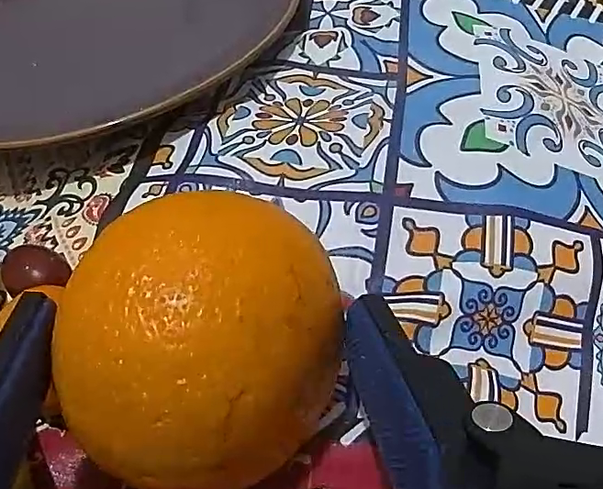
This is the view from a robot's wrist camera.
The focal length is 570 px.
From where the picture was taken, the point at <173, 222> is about 10.6 cm away.
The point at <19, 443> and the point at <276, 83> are 16.2 cm apart.
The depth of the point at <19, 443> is 8.1 cm.
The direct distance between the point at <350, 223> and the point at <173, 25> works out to 13.8 cm.
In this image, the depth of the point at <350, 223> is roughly 16.2 cm.
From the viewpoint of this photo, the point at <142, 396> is 9.3 cm away.
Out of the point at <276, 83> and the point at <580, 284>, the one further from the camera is the point at <276, 83>.
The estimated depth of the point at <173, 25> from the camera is 23.8 cm.
